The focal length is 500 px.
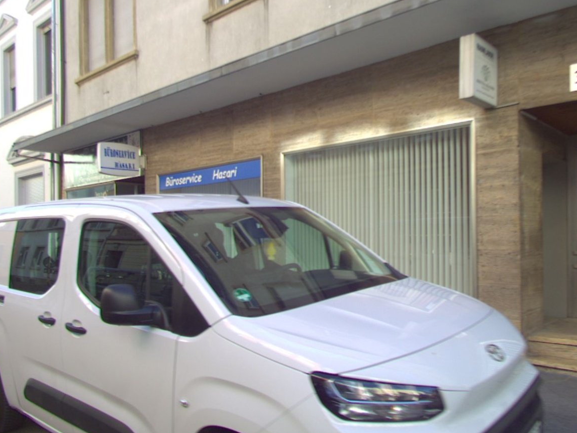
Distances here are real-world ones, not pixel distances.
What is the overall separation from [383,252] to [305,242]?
696mm

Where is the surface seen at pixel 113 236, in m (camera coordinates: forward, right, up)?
(3.10, -1.07, -0.12)

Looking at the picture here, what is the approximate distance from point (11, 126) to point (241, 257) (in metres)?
15.4

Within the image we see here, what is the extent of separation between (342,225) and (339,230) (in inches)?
6.2

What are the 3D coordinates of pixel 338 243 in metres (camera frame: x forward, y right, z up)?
(3.26, 0.33, -0.17)

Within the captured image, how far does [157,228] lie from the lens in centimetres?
244

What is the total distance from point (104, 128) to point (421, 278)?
863cm

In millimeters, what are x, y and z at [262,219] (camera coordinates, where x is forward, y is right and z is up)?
(2864, -149, -17)

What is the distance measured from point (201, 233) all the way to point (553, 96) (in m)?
4.03

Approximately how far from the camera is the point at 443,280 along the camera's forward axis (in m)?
3.05

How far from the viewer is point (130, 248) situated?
2766 millimetres

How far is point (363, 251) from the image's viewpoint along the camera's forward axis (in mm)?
3179

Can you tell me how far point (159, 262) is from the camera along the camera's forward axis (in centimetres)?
375

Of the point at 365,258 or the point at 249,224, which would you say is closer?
the point at 249,224

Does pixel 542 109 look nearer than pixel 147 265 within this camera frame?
No

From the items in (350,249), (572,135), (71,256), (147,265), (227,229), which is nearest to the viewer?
(227,229)

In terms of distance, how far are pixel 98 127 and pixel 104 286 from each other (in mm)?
5725

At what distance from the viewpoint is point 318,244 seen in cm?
303

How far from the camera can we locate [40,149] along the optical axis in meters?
12.1

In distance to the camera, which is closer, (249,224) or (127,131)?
(249,224)

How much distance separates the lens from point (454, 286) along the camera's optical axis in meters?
2.84

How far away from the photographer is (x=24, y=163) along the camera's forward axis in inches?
569

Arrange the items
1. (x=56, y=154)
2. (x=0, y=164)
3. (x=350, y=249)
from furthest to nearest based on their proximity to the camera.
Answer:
1. (x=0, y=164)
2. (x=56, y=154)
3. (x=350, y=249)
